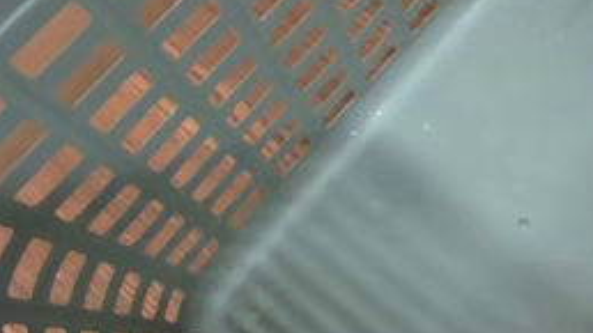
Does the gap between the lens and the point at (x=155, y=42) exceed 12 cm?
Yes.
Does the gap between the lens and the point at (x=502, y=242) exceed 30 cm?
Yes.
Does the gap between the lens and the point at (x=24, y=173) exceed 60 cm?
No.
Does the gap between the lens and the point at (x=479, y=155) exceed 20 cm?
Yes.
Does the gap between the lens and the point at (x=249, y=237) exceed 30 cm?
Yes.
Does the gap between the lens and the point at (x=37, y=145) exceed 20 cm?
Yes.
